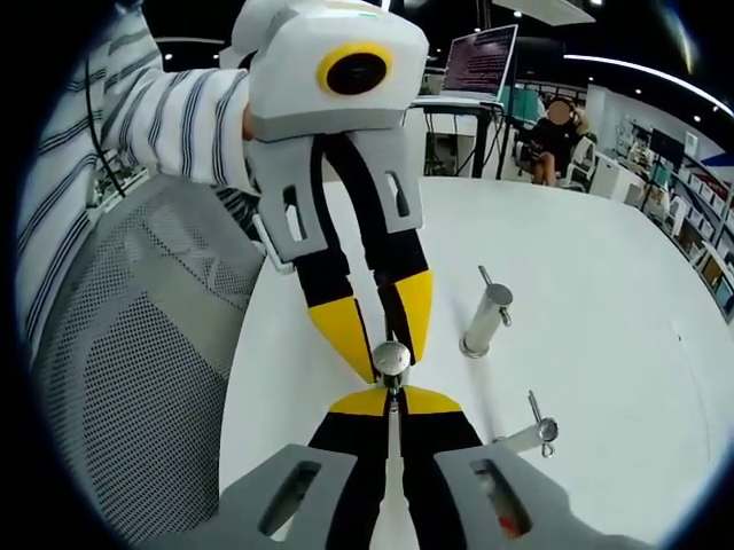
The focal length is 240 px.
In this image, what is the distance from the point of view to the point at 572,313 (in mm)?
205

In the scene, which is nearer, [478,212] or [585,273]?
[585,273]

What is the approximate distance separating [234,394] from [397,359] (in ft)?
0.478

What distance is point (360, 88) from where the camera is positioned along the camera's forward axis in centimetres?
7.2

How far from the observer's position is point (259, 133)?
0.083m

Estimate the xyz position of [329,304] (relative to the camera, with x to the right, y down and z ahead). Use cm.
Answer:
(-2.2, 1.0, 10.1)

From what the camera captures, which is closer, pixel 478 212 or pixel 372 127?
pixel 372 127

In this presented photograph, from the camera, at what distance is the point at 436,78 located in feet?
12.168

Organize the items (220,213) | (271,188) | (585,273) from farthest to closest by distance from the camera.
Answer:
(585,273) → (220,213) → (271,188)

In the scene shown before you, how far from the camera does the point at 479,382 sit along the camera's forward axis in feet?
0.541

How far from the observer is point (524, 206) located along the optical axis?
38.5cm

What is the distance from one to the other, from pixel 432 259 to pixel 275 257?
0.203 meters

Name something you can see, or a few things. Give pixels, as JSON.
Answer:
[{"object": "laptop", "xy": [481, 63]}]

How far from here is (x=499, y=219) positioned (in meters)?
0.345

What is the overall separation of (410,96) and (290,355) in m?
0.198

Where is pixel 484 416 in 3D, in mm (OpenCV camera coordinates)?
(74, 99, 144)

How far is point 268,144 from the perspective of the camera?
0.092m
